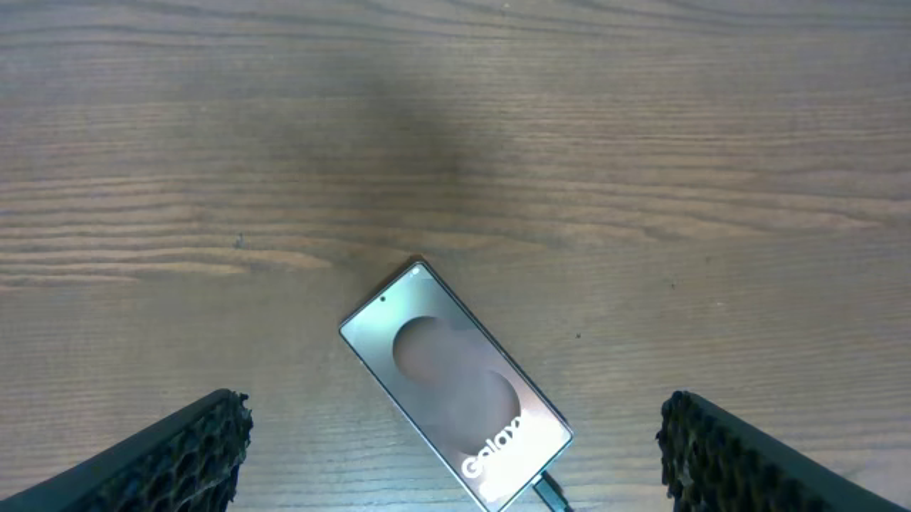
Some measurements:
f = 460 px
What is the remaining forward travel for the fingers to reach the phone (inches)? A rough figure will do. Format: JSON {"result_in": 7}
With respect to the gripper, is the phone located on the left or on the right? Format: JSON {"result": "right"}
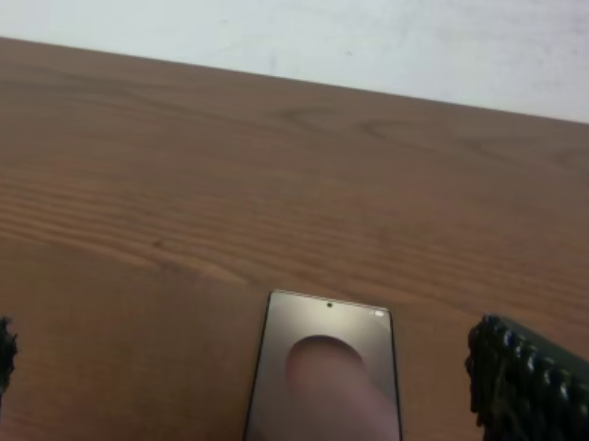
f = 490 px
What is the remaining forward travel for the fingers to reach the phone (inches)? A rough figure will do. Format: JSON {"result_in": 4}
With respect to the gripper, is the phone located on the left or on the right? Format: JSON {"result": "right"}
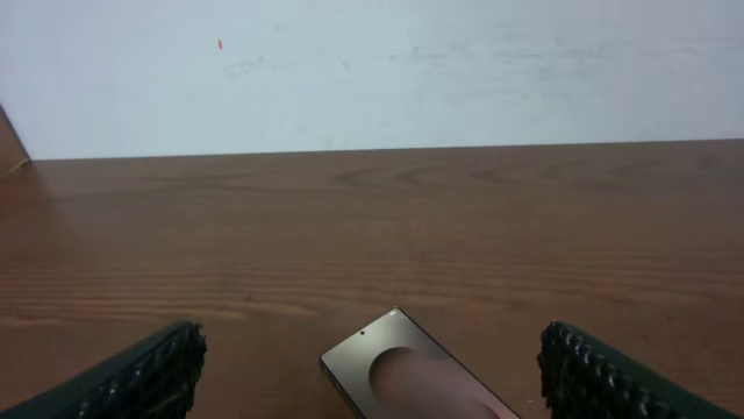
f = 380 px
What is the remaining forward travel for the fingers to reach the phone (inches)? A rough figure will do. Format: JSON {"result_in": 4}
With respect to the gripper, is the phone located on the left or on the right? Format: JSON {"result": "right"}
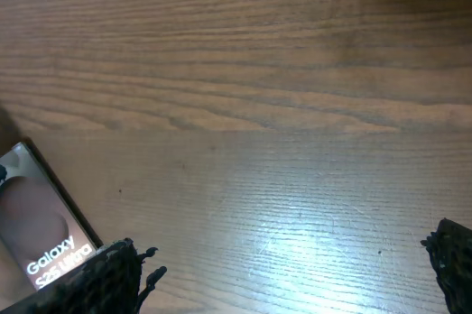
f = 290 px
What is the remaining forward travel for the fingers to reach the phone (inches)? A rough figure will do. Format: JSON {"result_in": 8}
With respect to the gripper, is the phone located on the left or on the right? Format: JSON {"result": "left"}
